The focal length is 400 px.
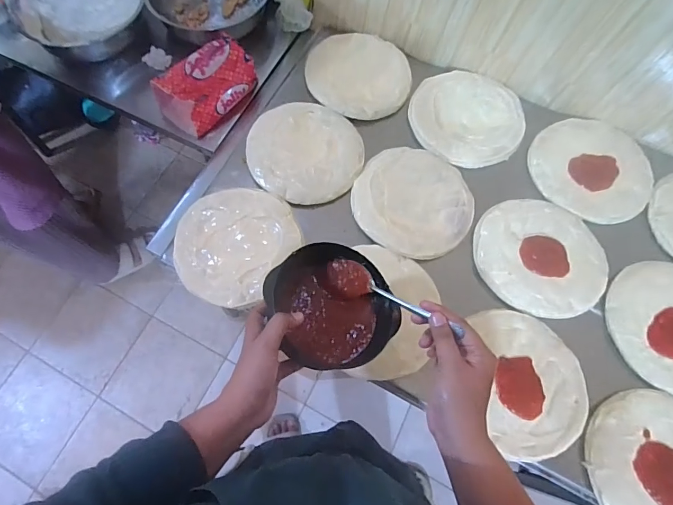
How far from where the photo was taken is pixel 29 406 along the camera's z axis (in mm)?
1234

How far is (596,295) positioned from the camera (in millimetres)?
676

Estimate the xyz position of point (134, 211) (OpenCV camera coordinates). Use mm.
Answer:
(-823, -166, 1526)

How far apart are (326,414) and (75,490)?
1.075m

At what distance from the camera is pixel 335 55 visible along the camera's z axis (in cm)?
77.8

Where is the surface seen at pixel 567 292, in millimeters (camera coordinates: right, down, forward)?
(351, 61, 665)

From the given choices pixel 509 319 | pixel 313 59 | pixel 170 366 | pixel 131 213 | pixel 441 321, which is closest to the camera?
pixel 441 321

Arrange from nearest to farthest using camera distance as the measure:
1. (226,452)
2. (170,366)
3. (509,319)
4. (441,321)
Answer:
1. (226,452)
2. (441,321)
3. (509,319)
4. (170,366)

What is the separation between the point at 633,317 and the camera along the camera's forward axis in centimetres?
67.1

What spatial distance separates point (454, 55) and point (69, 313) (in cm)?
142.3

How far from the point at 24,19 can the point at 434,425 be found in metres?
1.093

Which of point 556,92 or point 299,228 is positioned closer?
point 299,228

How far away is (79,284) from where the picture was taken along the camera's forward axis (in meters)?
1.344

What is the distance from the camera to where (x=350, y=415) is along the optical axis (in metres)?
1.299

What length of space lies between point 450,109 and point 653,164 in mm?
371

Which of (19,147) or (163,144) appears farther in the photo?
(163,144)

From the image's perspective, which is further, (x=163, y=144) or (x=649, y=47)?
(x=163, y=144)

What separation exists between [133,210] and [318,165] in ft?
3.767

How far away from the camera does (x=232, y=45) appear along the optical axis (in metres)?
0.723

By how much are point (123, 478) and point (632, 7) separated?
868 mm

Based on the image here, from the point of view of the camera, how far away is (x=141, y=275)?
1380 millimetres

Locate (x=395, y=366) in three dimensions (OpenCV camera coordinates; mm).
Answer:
(80, 164, 596)

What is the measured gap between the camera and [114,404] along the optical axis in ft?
4.100
